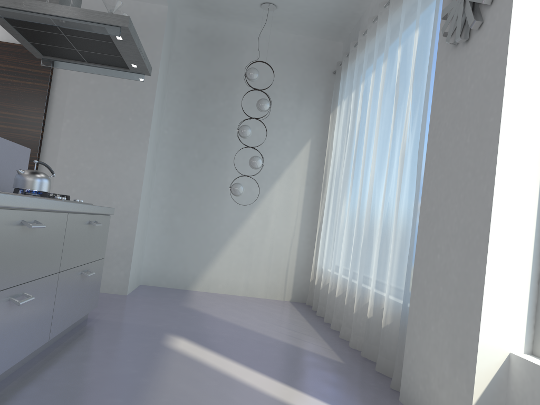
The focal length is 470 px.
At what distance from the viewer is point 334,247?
4.86 m

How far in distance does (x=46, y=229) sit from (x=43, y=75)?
10.4 ft

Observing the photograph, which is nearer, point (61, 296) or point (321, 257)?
point (61, 296)

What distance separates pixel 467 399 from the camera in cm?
206

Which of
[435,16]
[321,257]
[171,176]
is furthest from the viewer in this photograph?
[171,176]

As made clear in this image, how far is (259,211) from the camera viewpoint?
19.9 ft

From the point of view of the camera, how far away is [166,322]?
3.99 m

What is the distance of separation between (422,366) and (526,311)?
0.68 meters

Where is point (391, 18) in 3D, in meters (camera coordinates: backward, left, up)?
(-4.00, -1.04, 1.57)

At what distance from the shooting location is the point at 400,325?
115 inches

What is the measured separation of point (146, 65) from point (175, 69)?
2.48 m

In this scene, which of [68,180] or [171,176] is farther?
[171,176]

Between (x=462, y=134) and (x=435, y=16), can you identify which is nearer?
(x=462, y=134)

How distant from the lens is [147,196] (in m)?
5.49

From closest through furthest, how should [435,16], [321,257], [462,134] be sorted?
[462,134] → [435,16] → [321,257]

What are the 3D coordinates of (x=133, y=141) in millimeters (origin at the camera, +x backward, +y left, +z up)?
(-5082, 1487, 662)

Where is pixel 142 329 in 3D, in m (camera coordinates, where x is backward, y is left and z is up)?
(-3.65, 0.99, -0.99)

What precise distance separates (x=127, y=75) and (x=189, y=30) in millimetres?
2539

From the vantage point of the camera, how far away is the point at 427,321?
2519 millimetres

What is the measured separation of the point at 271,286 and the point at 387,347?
9.71 ft

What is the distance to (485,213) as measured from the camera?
2.11m

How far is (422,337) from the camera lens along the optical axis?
256cm

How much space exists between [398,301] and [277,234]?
3021mm
